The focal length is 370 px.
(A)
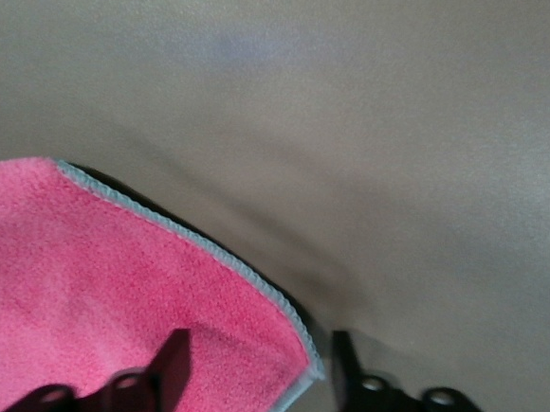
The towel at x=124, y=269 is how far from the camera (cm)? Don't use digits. Sixteen centimetres
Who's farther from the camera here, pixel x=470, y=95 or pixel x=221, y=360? Pixel x=221, y=360
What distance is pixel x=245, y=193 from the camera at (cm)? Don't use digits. Fifteen centimetres
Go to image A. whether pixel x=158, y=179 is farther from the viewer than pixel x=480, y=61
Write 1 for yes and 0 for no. 1
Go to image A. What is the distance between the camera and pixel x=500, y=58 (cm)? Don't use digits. Twelve centimetres
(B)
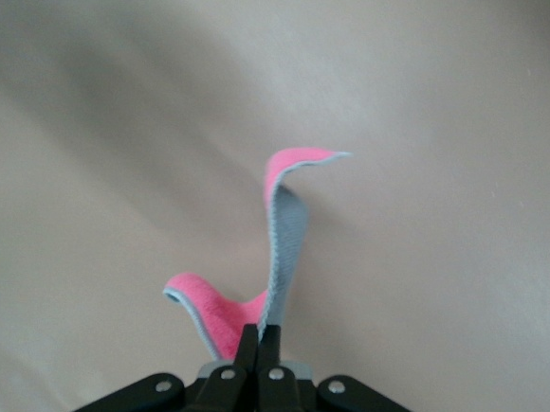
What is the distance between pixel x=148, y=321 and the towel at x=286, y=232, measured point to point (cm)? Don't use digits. Forty-one centimetres
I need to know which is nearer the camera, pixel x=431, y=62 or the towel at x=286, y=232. The towel at x=286, y=232
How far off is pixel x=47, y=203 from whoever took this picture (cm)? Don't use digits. Fifty-three centimetres
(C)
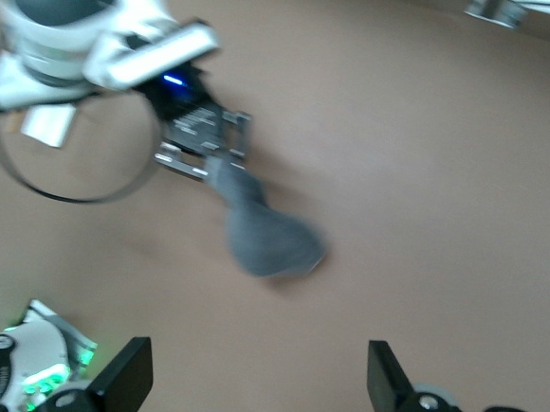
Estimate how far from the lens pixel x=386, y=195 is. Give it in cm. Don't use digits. Sixty-four centimetres
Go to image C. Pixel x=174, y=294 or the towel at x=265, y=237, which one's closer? The towel at x=265, y=237
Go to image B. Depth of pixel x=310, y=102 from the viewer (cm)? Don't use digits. Forty-eight centimetres
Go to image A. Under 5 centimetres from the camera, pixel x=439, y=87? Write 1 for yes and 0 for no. 0
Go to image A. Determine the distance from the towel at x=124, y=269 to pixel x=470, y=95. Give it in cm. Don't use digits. Fifteen centimetres
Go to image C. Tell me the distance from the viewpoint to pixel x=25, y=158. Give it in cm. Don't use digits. Eighty-seven centimetres
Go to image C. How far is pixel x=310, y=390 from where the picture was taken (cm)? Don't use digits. Sixty-four centimetres
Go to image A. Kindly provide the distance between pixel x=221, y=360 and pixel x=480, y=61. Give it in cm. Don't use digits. Sixteen centimetres
